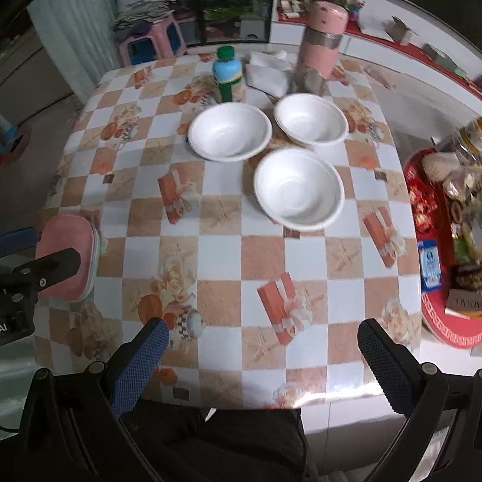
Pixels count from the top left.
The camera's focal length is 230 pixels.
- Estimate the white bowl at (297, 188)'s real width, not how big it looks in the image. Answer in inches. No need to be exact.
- 5 inches
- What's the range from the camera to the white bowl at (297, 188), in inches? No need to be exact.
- 14 inches
